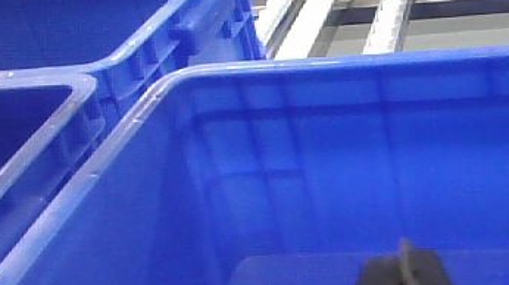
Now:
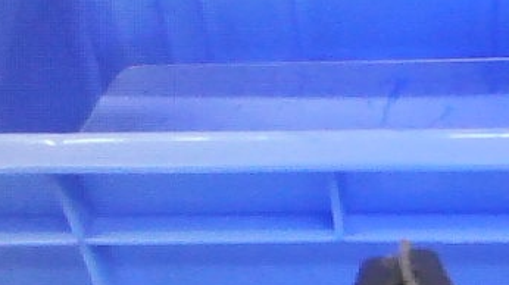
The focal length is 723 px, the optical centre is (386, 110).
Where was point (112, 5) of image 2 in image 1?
[231, 206]
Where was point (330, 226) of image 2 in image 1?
out of view
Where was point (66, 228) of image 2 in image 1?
out of view
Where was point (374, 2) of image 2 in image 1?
[479, 199]
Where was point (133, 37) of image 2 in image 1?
[249, 232]
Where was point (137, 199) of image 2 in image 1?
out of view
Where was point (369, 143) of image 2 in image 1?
out of view
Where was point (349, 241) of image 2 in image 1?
out of view
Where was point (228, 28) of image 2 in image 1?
[338, 224]
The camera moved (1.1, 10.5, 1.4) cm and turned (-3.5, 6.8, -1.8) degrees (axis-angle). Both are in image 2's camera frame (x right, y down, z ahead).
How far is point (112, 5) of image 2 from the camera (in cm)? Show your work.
Same point in image 1: (231, 206)
Lens distortion: small
Without the rotation = (231, 206) rotated by (3.5, -6.8, 1.8) degrees = (137, 157)
Shift in y = 157 - 5 = 152 px
Pixels from centre = 157 - 110 = 47 px
Depth = (focal length · move down - pixels from centre · move ahead) / shift = (723 · 10.5 - 47 · 1.4) / 152 = (7591.5 - 65.8) / 152 = 7525.7 / 152 = 49.5 cm
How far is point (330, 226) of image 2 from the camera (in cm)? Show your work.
Same point in image 1: out of view, so can't triangulate
Depth by eye ≈ 19.0 cm
